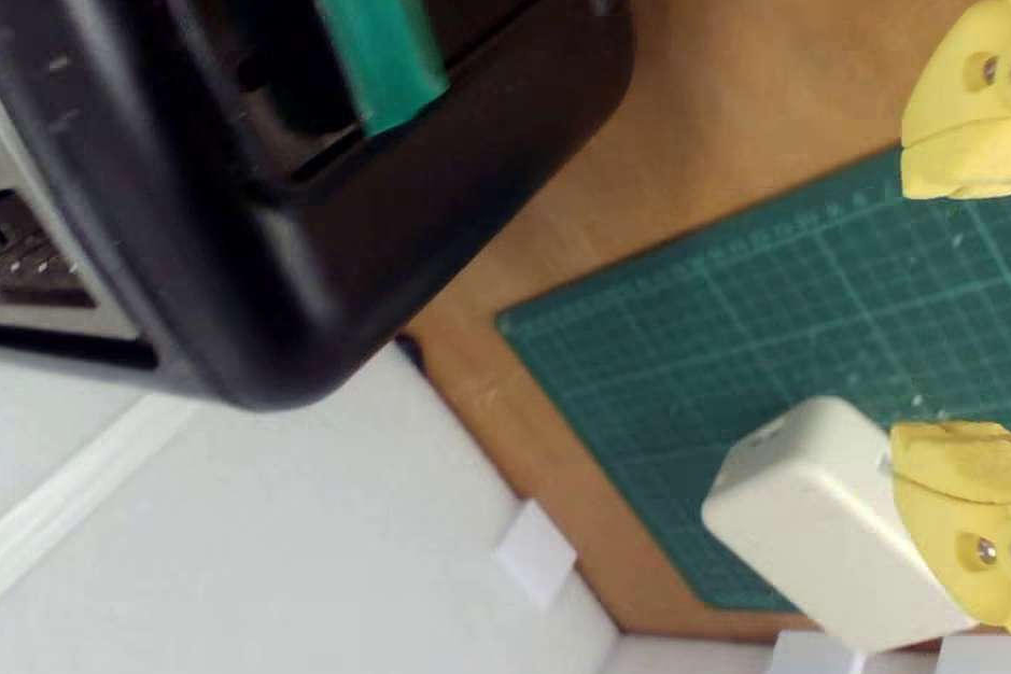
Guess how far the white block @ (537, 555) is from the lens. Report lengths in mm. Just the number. 787
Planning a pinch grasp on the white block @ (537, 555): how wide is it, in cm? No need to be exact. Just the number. 8
